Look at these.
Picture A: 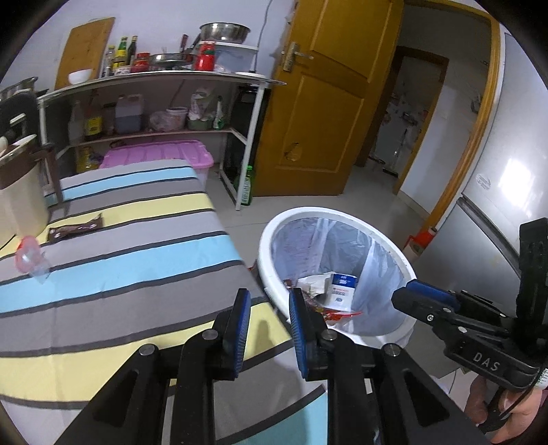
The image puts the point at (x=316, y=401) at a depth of 131mm.
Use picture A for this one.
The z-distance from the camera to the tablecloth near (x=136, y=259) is 193mm.
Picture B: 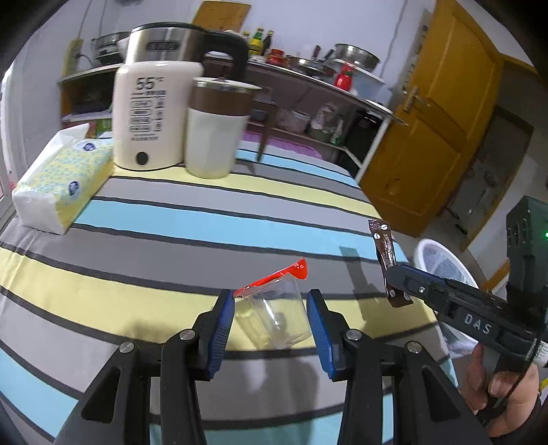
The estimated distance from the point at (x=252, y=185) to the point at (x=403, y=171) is 1232mm.
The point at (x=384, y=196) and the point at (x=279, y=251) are 1294mm apart.
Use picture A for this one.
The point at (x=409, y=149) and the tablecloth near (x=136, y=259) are 3859mm apart.
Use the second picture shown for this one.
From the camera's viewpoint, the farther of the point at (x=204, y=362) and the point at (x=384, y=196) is the point at (x=384, y=196).
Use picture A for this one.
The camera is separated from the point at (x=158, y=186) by 304mm.
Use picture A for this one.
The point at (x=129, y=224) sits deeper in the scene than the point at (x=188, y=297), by 46mm.
